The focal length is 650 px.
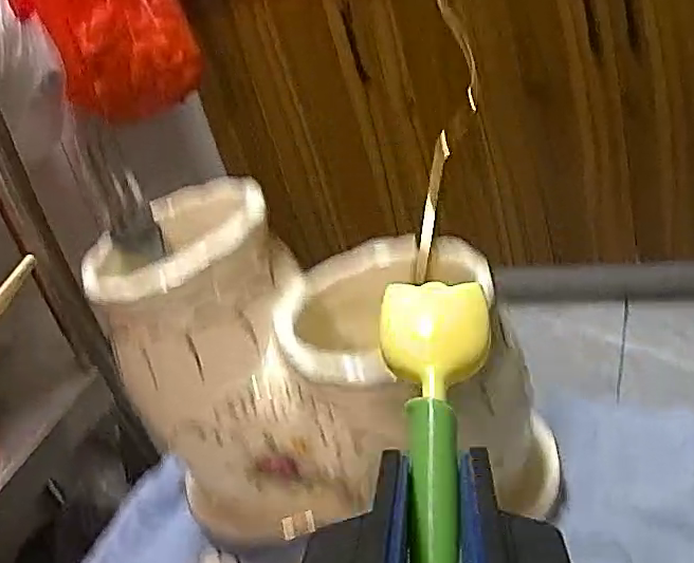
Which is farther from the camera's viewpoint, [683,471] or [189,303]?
[683,471]

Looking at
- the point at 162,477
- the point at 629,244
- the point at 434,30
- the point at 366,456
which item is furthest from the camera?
the point at 629,244

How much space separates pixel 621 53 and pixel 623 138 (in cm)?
15.0

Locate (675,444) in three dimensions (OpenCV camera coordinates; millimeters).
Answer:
(152, 76, 270)

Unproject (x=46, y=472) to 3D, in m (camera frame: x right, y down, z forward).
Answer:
(-0.278, 0.168, 0.530)

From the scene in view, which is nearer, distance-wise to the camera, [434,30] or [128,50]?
[128,50]

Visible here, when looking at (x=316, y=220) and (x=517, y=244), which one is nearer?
(x=517, y=244)

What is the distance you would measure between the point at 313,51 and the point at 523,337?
657mm

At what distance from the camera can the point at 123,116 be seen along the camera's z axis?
1.002 m

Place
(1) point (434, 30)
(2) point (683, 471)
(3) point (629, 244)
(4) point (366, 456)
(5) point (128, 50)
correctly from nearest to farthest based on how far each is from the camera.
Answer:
(4) point (366, 456) < (2) point (683, 471) < (5) point (128, 50) < (1) point (434, 30) < (3) point (629, 244)

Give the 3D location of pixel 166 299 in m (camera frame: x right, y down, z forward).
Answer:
(-0.066, 0.006, 0.230)

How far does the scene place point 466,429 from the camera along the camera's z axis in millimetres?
216

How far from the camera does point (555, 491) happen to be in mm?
251

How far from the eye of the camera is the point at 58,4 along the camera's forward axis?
0.806m

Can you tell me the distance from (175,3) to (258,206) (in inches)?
34.85

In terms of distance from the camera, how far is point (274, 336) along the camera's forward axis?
24.6cm

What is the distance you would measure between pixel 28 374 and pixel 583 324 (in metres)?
0.953

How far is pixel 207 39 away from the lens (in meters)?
1.190

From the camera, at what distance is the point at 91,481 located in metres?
0.813

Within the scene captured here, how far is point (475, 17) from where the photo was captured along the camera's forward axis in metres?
0.982

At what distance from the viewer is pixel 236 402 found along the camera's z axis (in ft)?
0.800

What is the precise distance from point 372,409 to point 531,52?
0.915m

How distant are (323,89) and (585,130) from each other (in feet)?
1.556
